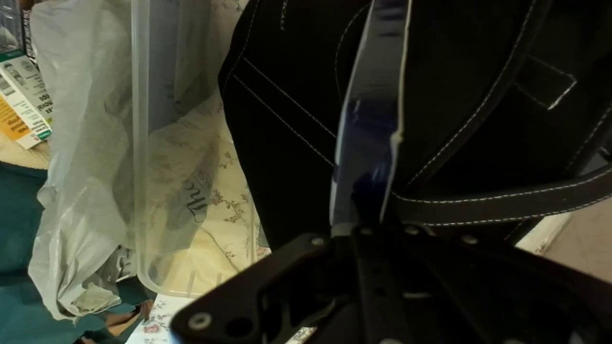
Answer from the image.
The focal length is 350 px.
In three-dimensional space, how far apart are pixel 30,228 and pixel 166,88? Use millimetres. A rough figure will do. Just the number. Answer: 320
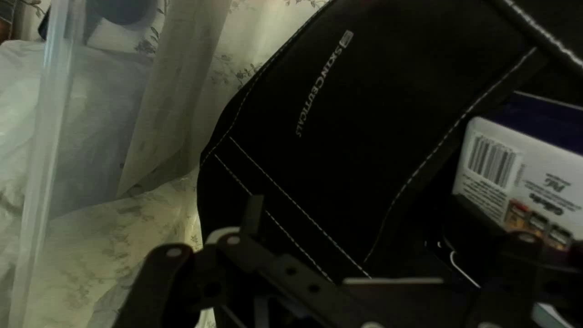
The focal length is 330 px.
In three-dimensional space, how far apart are pixel 252,63 and pixel 13,172? Use millimetres. A rough figure will do. Just the number. Answer: 241
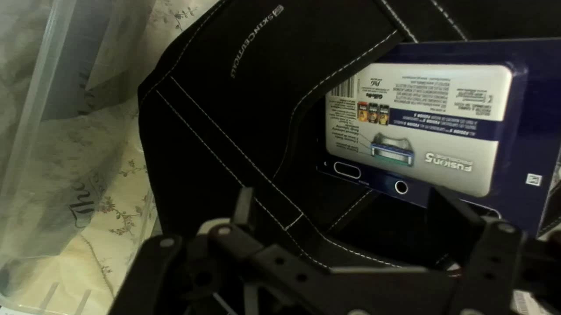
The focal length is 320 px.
In three-dimensional space, how far apart are pixel 373,278 and pixel 101,183? Use millimetres. A rough figure will do. Just the number. Answer: 426
